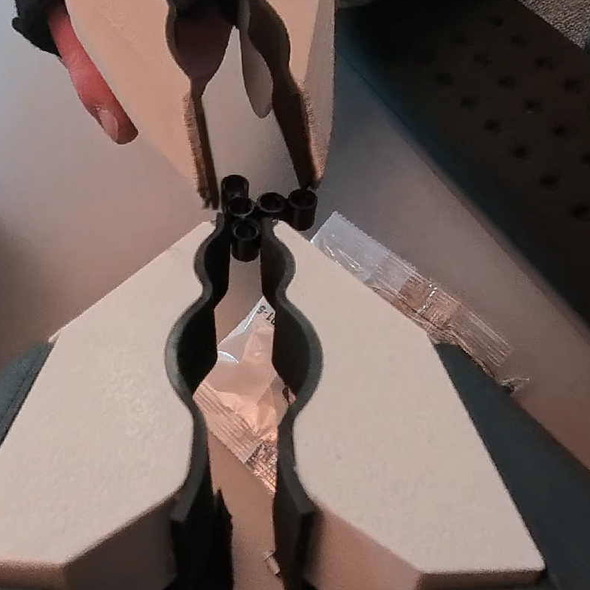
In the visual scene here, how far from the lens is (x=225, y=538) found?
27.1cm

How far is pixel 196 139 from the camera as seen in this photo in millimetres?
141

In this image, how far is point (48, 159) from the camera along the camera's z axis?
0.390 meters

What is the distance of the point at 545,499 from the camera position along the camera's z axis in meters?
0.074

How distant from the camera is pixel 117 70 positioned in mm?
144

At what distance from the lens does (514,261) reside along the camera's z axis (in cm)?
31.1

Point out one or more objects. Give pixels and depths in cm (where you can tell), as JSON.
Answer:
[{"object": "grey table", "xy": [7, 52], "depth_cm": 44.6}, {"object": "clear parts bag", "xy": [406, 295]}]
